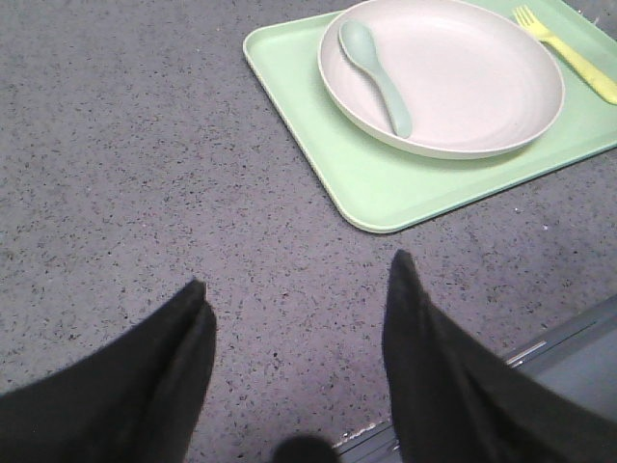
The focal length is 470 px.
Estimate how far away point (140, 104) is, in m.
0.42
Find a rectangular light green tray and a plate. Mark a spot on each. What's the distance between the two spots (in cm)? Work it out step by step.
Rectangular light green tray: pixel (384, 188), depth: about 38.0 cm
Plate: pixel (480, 86), depth: about 46.0 cm
Offset across the image: about 14.7 cm
Depth offset = 46.0 - 38.0 = 8.0 cm
Total distance = sqrt(offset across the image^2 + depth offset^2) = sqrt(14.7^2 + 8.0^2) = 16.7 cm
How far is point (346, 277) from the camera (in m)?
0.33
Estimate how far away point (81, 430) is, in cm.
6.0
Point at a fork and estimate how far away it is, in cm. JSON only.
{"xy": [599, 81], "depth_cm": 47.8}
